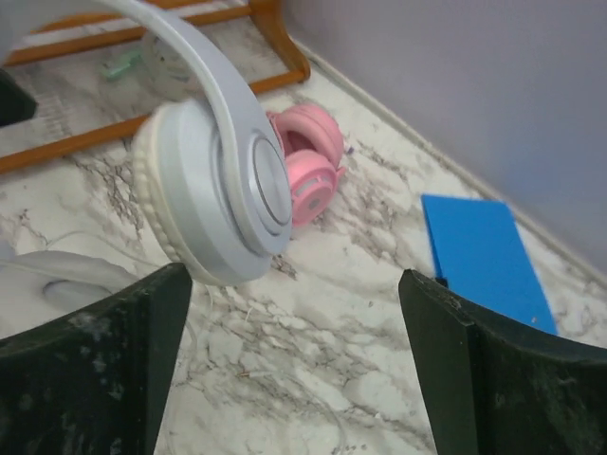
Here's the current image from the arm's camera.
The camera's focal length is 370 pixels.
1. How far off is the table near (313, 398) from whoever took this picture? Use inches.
Looks like 16.8 in.
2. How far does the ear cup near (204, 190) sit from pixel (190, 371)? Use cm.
About 33.3 cm apart.
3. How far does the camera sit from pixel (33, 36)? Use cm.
It's roughly 54.7 cm from the lens.
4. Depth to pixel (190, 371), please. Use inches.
The depth is 16.2 in.
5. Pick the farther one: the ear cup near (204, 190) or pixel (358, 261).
Pixel (358, 261) is farther.
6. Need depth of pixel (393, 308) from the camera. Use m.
About 0.498 m.
